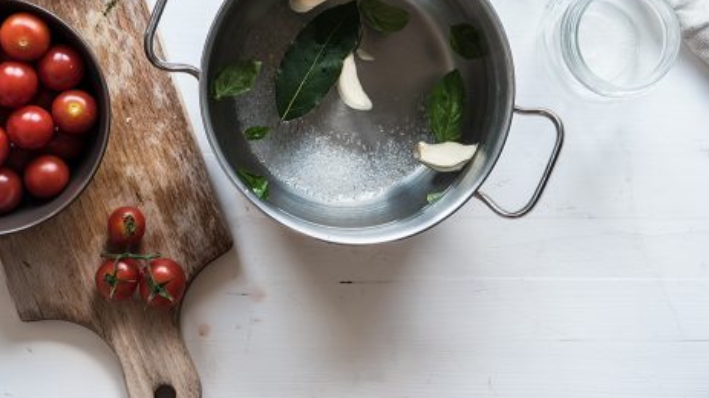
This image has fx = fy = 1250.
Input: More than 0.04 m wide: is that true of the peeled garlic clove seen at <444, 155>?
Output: nope
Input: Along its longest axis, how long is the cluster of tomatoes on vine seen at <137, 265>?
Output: about 0.070 m
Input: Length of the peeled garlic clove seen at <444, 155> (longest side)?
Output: about 0.038 m
